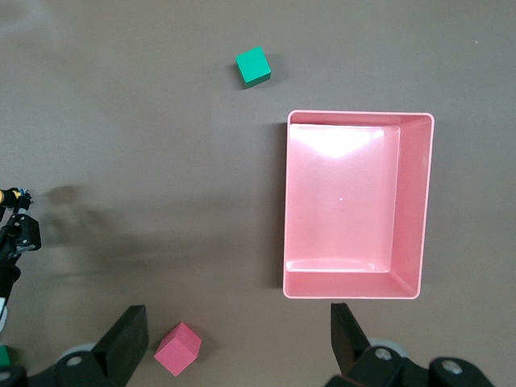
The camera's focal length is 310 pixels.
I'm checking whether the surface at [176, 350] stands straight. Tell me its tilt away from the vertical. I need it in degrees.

about 87 degrees

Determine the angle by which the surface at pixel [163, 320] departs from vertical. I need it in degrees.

about 90 degrees

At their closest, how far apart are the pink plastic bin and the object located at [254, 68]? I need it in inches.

about 3.1 inches

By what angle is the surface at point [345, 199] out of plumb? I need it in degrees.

about 90 degrees

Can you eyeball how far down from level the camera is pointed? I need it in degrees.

about 83 degrees

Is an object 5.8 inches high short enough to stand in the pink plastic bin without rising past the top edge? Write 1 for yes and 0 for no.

0

